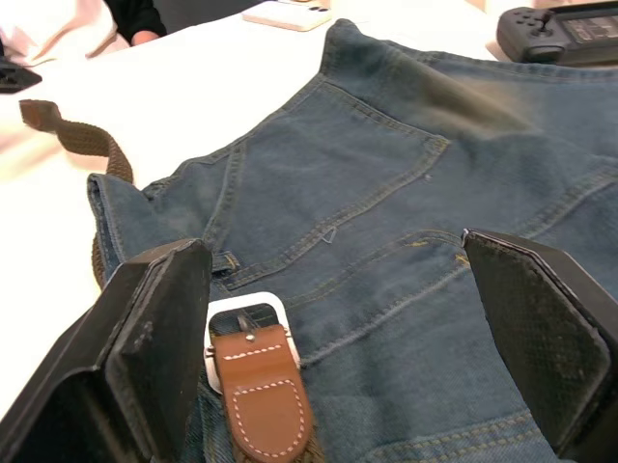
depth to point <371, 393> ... 15.6 cm
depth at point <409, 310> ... 18.4 cm
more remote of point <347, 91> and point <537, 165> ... point <347, 91>
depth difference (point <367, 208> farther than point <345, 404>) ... 8.9 cm
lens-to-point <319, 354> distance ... 17.2 cm
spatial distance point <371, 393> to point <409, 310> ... 4.6 cm
